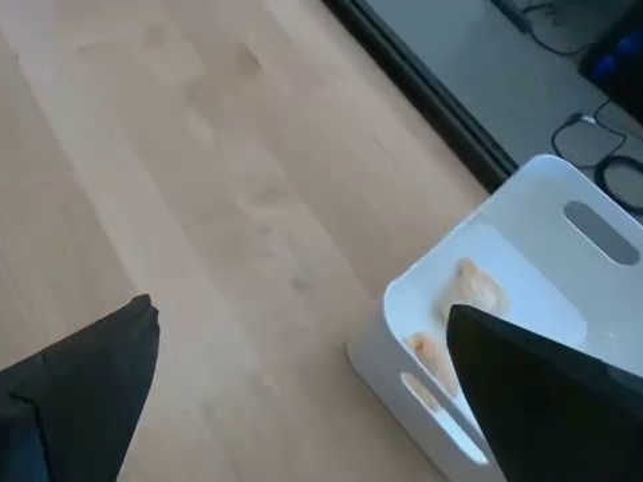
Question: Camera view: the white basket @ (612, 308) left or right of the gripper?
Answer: Right

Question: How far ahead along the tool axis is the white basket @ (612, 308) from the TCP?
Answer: 18.0 centimetres

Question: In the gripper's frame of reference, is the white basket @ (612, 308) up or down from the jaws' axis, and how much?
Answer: Down: 9.7 centimetres

